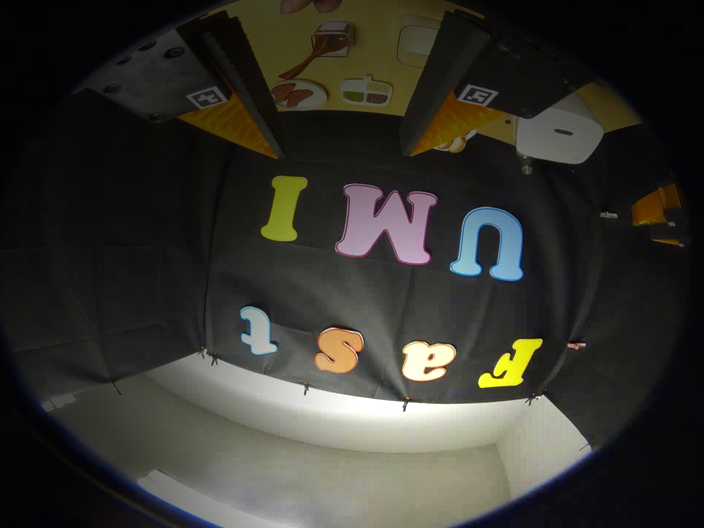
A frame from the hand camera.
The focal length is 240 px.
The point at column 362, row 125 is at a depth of 81.1 centimeters.
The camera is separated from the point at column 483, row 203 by 81.0 centimeters.
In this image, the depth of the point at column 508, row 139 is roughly 66.0 centimeters.
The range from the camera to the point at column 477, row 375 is 89.1 centimeters.
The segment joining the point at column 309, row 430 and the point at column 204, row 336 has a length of 115.0 centimeters.
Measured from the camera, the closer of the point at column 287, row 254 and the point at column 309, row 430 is the point at column 287, row 254.
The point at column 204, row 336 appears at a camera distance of 110.0 centimeters.
